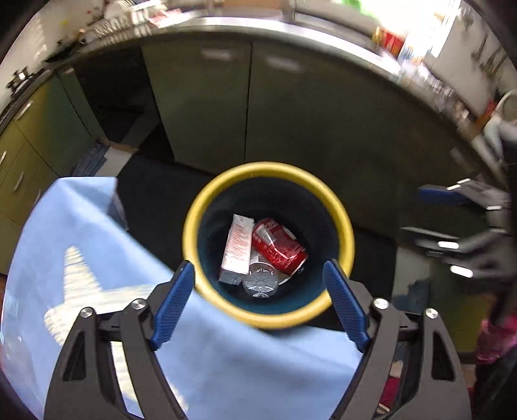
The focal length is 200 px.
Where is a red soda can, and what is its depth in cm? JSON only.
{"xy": [271, 239], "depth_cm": 35.2}
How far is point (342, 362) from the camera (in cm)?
16.6
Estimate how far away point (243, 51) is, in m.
0.387
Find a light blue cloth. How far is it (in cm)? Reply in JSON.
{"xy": [225, 369], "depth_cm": 14.6}
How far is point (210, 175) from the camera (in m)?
1.042
